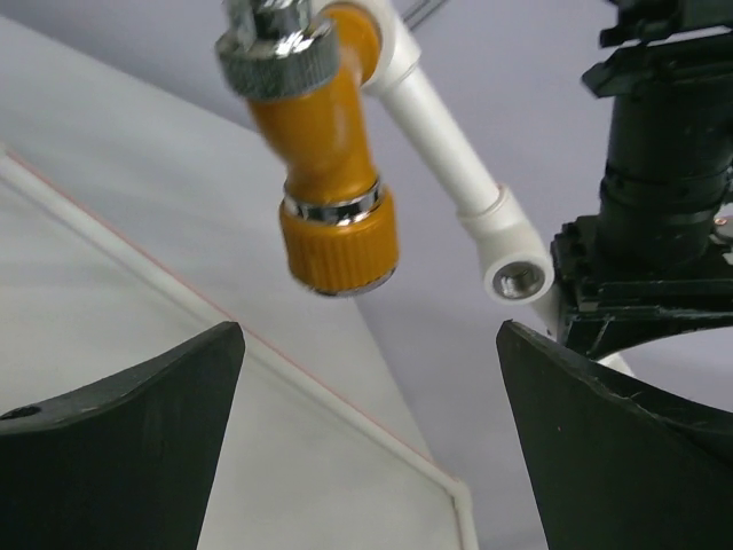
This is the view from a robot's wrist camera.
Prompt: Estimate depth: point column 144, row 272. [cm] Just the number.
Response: 51.8

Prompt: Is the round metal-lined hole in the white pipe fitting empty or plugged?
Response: It's empty.

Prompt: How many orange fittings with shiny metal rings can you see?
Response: There is one orange fitting.

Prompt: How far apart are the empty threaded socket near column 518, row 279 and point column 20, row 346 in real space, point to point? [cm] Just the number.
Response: 40.2

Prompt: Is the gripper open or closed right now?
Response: It's open.

